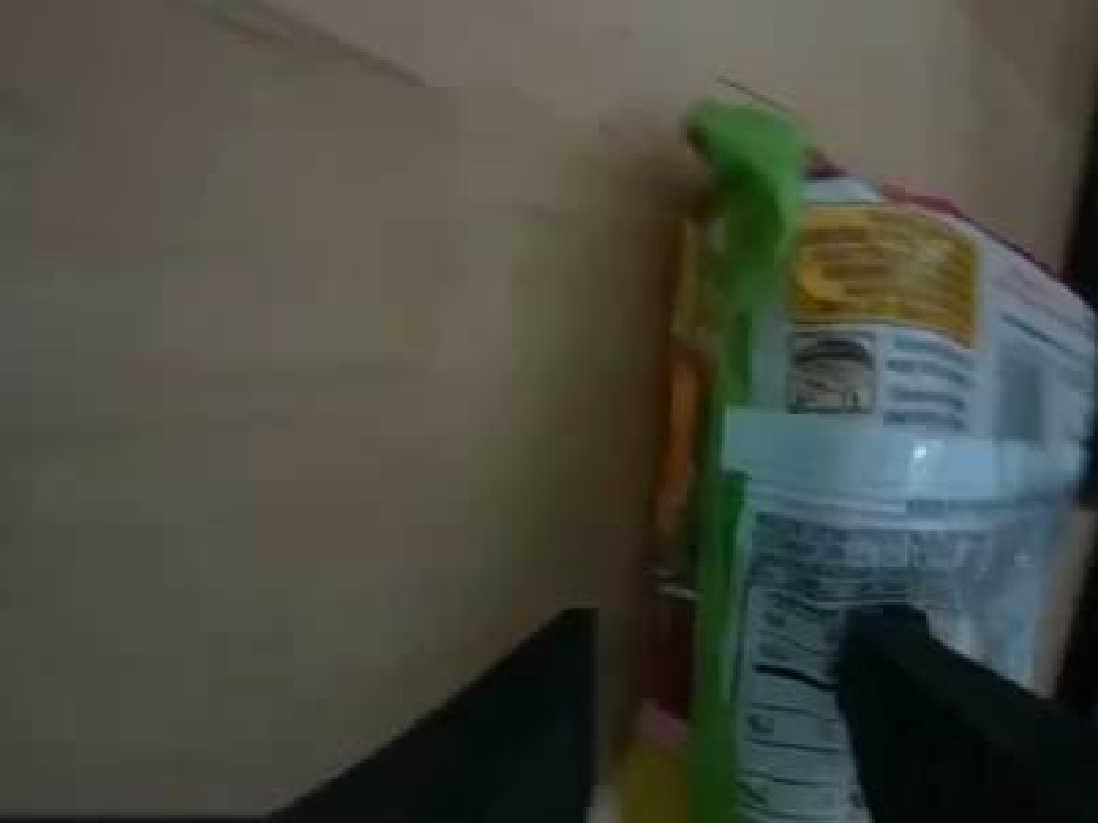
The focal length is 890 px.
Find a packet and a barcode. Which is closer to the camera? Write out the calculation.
Packet: pixel (881, 399), depth ≈ 9.8 cm
Barcode: pixel (1020, 369), depth ≈ 12.0 cm
Comparison: 9.8 < 12.0
Answer: packet
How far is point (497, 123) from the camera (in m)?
0.086
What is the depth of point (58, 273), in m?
0.061
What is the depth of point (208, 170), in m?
0.067
